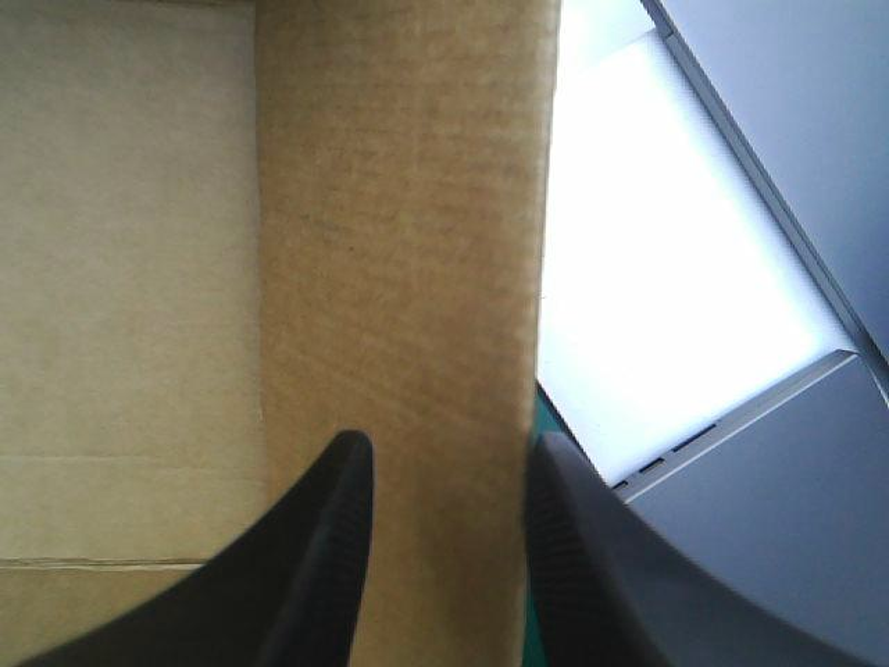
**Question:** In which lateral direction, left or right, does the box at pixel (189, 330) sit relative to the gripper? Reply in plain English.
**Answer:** The box at pixel (189, 330) lies to the gripper's left.

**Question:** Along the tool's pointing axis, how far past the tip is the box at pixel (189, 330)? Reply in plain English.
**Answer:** Measured along the approach axis, the fingertips are short of the box at pixel (189, 330) by 10.4 cm.

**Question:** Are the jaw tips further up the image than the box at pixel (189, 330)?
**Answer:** No.

